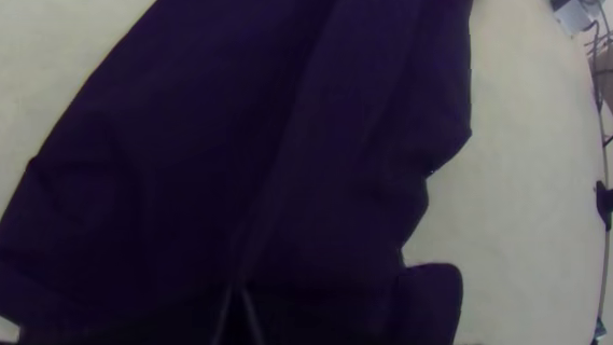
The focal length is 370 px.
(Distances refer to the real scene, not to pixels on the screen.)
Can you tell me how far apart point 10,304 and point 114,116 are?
0.09m

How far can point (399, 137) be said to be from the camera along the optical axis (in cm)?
19.9

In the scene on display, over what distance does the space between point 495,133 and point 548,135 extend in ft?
0.36

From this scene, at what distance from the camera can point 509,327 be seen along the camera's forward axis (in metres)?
0.23

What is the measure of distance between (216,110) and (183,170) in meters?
0.03

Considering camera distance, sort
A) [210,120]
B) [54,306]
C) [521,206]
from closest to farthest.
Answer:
[54,306] → [210,120] → [521,206]

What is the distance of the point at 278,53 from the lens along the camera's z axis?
0.620 feet

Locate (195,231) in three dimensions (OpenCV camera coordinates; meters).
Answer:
(-0.043, 0.023, 0.140)

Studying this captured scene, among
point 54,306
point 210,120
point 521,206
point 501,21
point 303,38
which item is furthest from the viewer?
point 501,21

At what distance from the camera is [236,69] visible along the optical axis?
177mm

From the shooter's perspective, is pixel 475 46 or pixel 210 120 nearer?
pixel 210 120

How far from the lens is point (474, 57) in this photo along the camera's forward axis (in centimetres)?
30.5

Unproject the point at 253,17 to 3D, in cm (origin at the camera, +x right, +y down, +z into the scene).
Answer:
(-2.7, -8.7, 19.5)

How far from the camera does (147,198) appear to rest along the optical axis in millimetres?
137

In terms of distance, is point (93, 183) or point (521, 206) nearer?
point (93, 183)

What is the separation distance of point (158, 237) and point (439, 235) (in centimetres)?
16.8

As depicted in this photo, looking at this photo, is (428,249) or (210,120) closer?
(210,120)

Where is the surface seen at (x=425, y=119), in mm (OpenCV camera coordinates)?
(74, -33, 220)

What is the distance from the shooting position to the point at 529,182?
286 mm

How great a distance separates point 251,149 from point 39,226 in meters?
0.10

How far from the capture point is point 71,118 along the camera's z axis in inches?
5.47

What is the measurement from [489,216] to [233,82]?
7.91 inches

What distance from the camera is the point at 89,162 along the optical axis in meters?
0.13
